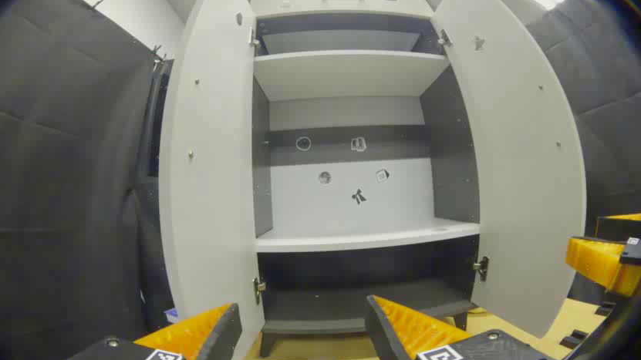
the surface at [307, 58] z distance from camera (meters)	0.556
the surface at [180, 155]/the surface at [396, 240] closer to camera	surface at [180, 155]
the surface at [271, 171] camera distance (meters)	0.766
the surface at [437, 75] distance from viewpoint (meters)	0.627
farther from viewpoint the surface at [393, 193] vs the surface at [424, 75]	surface at [393, 193]
the surface at [180, 155]–the surface at [393, 193] distance (meters)	0.665
